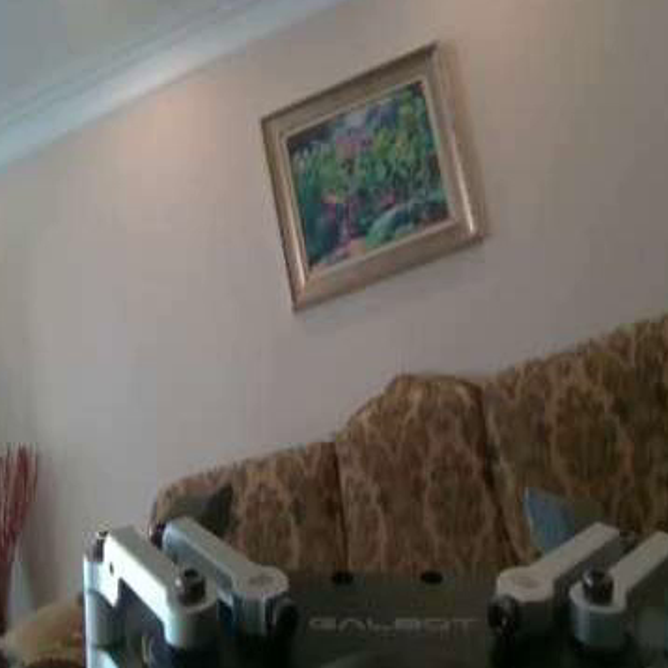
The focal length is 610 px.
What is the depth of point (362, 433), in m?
2.144
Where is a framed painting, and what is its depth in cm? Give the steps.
Position in the image: (374, 176)
Opposite edges: (276, 209), (465, 139)
Apparent size = sqrt((465 - 276)**2 + (209 - 139)**2) = 202 px
Physical size ~ 80.5 cm
Distance from the camera = focal length * physical size / apparent size = 610 * 80.5 / 202 = 243.1 cm
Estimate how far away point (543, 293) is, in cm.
230.4
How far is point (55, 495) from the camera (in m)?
2.669
